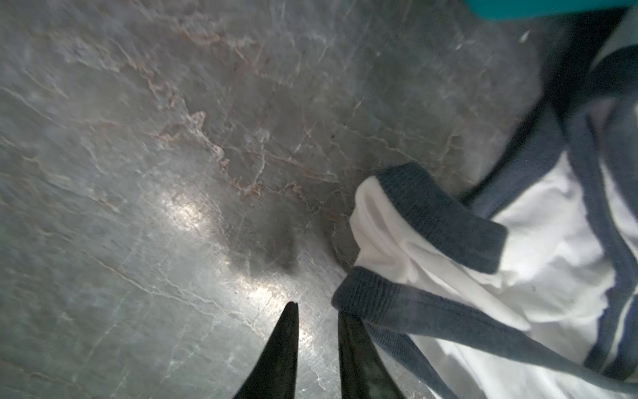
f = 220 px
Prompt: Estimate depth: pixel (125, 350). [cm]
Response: About 10.4 cm.

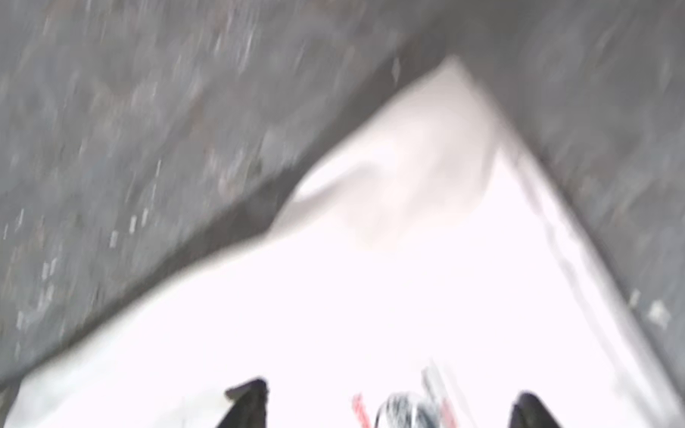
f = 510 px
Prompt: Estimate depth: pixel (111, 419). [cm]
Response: About 26.3 cm.

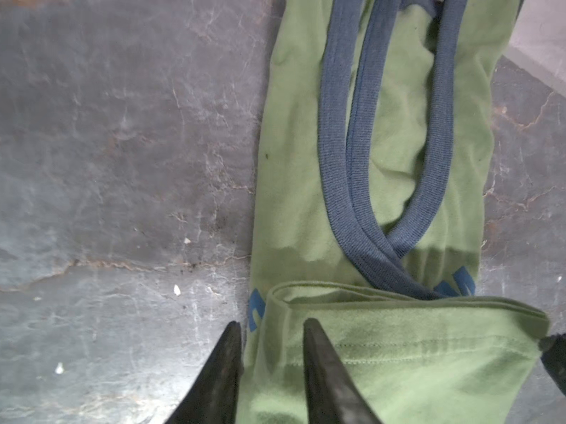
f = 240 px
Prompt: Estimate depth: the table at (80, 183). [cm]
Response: About 10.5 cm.

